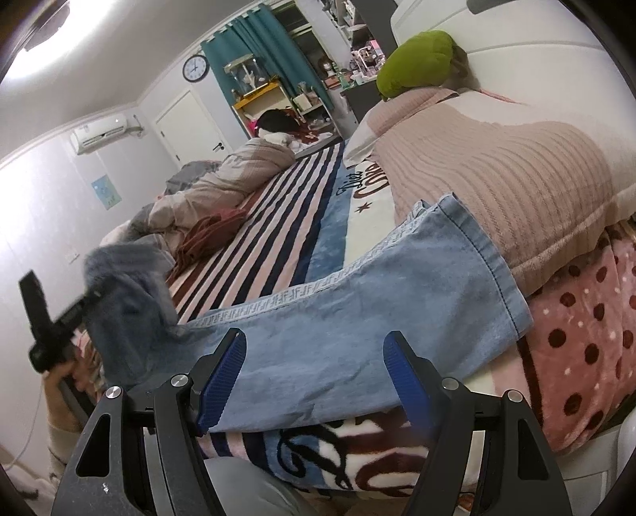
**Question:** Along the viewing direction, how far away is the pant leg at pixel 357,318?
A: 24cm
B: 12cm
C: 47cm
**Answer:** A: 24cm

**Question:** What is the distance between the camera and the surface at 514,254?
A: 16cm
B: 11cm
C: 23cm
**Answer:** A: 16cm

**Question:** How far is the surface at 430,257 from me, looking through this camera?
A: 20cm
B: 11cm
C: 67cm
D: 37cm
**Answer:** A: 20cm

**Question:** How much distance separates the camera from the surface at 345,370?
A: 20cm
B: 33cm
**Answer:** A: 20cm

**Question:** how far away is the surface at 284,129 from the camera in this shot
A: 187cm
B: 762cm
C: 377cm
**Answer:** A: 187cm

